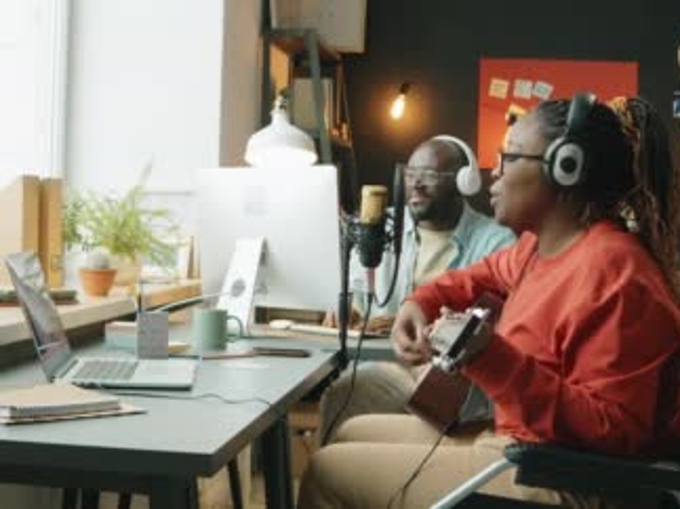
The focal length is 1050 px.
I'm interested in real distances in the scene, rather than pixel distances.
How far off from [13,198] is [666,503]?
179 centimetres

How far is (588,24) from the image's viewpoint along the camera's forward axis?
5.43m

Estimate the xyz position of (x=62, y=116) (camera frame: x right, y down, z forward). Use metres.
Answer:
(-1.03, -0.51, 3.89)

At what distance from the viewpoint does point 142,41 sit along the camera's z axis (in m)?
3.91

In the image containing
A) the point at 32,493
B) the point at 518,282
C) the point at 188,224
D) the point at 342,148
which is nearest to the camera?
the point at 518,282

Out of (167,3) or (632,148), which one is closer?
(632,148)

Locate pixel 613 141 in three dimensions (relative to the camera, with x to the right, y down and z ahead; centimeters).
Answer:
(47, -19, 179)

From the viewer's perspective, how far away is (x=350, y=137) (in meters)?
5.45

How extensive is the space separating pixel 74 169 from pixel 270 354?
6.20 feet

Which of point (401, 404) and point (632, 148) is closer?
point (632, 148)

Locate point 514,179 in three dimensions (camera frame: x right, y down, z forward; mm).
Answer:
(310, -133, 1866)

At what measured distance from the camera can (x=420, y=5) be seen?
5.49 m

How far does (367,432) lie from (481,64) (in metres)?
3.59

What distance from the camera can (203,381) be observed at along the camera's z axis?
1.93 m

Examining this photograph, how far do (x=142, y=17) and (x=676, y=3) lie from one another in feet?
9.52

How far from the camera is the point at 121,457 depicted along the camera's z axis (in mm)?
1350

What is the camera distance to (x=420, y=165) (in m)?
3.36

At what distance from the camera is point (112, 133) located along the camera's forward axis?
3921mm

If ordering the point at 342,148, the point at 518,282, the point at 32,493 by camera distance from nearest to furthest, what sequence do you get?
1. the point at 518,282
2. the point at 32,493
3. the point at 342,148

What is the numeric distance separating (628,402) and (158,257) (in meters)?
2.12

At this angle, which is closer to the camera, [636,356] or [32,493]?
[636,356]

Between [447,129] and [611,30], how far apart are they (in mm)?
983

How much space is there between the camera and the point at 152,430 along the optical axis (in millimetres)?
1476
